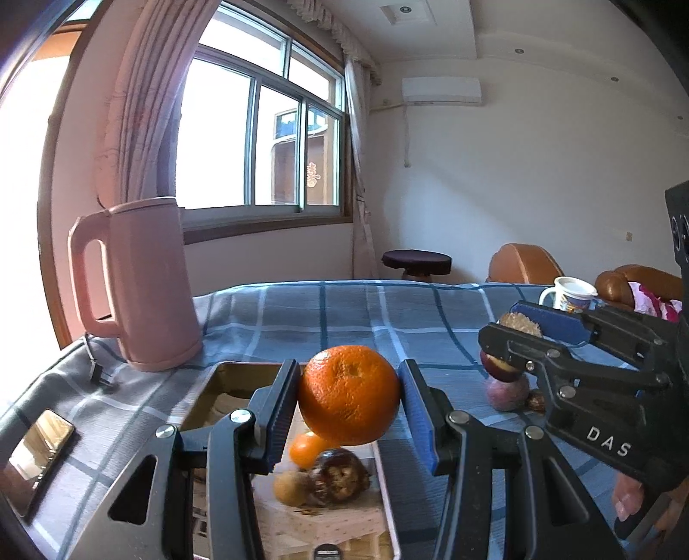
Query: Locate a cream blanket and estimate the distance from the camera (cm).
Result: I'd need a view that shows the cream blanket, and this one doesn't.
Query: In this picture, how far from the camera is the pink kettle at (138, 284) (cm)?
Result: 26.1 cm
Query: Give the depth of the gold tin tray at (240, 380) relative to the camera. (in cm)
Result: 25.4 cm
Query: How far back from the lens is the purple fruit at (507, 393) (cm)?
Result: 21.8 cm
